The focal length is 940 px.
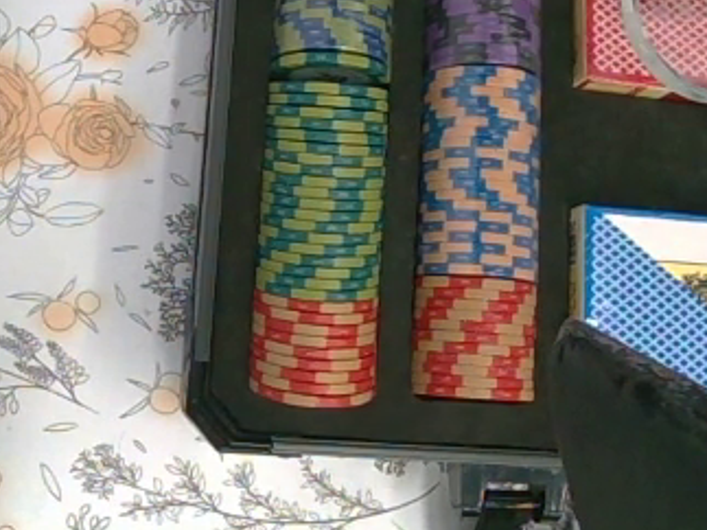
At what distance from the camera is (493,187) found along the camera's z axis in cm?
29.5

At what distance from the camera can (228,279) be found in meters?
0.290

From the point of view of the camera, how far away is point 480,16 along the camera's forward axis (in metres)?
0.302

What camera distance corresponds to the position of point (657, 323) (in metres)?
0.310

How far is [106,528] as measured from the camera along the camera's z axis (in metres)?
0.322

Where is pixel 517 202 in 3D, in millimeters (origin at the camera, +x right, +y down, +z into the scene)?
(50, -20, 297)

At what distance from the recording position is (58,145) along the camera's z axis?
1.089 ft

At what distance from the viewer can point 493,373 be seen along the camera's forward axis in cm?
28.9

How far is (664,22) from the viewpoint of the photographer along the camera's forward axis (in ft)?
1.068

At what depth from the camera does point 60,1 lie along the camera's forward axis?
0.337 meters

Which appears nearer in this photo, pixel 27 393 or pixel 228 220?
pixel 228 220

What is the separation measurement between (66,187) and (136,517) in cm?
11.9

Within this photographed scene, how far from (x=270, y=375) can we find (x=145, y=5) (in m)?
0.155

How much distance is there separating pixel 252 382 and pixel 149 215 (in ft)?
0.284

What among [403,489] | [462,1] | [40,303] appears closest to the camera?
[462,1]

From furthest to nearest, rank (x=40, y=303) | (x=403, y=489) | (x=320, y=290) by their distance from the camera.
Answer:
(x=403, y=489)
(x=40, y=303)
(x=320, y=290)

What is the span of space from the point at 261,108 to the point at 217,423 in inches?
3.90

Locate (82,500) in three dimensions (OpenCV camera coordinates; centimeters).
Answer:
(-9.4, 8.1, 32.1)

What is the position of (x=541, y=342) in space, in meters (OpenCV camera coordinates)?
(0.059, 0.024, 0.308)

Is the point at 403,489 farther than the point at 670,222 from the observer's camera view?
Yes

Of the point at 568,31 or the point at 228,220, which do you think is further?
the point at 568,31

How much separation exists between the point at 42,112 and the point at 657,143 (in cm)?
21.7
